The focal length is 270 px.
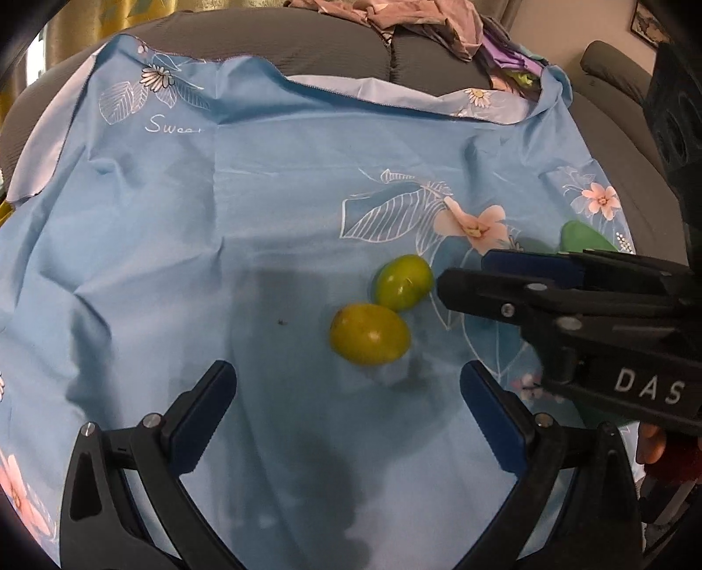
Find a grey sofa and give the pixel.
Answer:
(306,52)

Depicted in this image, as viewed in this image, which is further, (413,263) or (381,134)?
(381,134)

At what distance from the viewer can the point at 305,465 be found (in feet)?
0.39

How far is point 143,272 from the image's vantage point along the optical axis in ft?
0.41

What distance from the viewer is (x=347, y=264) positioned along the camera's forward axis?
190mm

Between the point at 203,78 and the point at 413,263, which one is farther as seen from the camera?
the point at 203,78

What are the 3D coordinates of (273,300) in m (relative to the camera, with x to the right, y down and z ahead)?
(-0.050, 0.009, 0.168)

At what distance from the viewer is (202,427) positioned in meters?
0.07

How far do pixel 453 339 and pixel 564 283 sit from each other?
0.09 m

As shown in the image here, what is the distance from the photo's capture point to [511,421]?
6.5 cm

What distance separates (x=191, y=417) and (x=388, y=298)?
13.0cm

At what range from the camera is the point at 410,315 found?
0.603 feet

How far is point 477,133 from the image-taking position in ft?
1.31

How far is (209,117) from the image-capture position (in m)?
0.29

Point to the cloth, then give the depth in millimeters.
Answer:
(219,219), 169 millimeters

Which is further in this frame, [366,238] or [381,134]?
[381,134]

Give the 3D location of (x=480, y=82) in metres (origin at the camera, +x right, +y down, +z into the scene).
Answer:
(0.294, -0.467, 0.430)

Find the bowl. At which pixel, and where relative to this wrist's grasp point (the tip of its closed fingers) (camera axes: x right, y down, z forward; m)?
(578,236), offset (0.229, -0.085, 0.065)

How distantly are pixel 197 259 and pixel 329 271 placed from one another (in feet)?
0.29

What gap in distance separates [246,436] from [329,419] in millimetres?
47
